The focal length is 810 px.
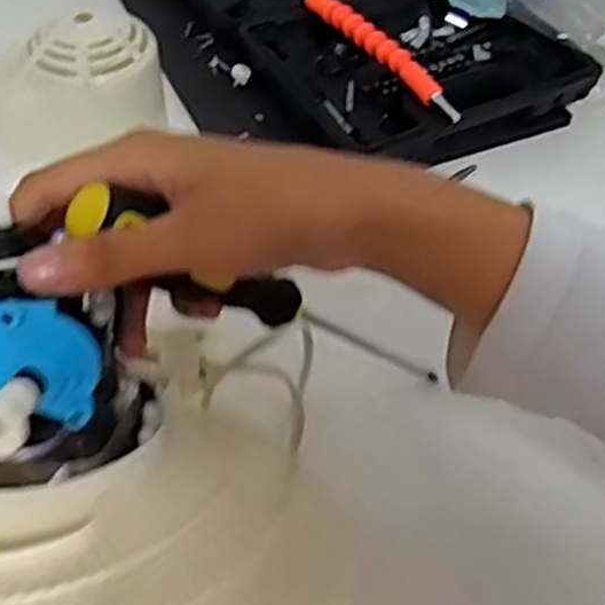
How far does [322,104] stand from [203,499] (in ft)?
1.044

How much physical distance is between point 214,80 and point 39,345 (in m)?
0.369

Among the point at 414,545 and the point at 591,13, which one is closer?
the point at 414,545

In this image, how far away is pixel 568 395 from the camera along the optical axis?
0.309 meters

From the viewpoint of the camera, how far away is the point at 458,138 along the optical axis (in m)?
0.514

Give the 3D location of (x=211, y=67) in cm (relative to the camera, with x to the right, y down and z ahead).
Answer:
(-6.6, -17.0, 58.4)

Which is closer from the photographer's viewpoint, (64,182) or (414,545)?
(64,182)

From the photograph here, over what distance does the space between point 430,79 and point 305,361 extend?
0.223 metres

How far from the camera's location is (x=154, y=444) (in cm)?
28.7

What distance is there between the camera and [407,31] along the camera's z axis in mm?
605

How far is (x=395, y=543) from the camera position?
1.388 ft

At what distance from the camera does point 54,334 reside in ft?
0.829

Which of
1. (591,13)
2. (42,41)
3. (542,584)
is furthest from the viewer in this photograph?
(591,13)

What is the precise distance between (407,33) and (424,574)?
390 mm

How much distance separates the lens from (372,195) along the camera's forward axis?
0.855 ft

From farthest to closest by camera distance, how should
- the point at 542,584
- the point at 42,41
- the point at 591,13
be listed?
the point at 591,13 > the point at 42,41 > the point at 542,584

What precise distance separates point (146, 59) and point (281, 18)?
12.4cm

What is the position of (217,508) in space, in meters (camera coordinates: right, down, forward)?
(-0.029, 0.071, 0.280)

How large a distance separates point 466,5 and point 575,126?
123mm

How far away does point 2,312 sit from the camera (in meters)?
0.249

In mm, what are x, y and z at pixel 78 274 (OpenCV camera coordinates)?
(-70, -9, 256)

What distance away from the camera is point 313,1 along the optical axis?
57.6cm
